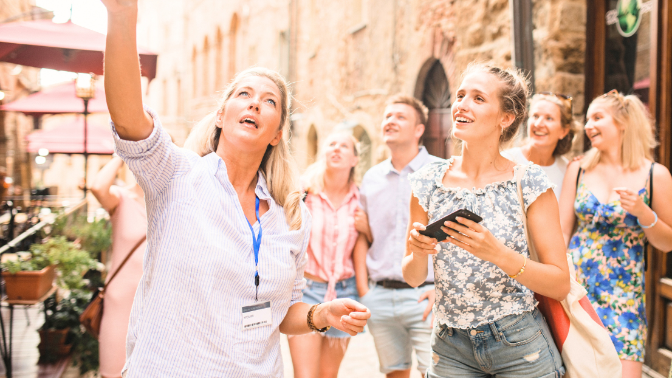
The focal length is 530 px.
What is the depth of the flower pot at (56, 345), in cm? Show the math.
Edge pixels: (52, 328), (52, 362)
Physical size ≈ 28.2 cm
Size in pixels = 362 - 328 = 34 px
Depth = focal length * physical size / size in pixels = 530 * 28.2 / 34 = 439.6 cm
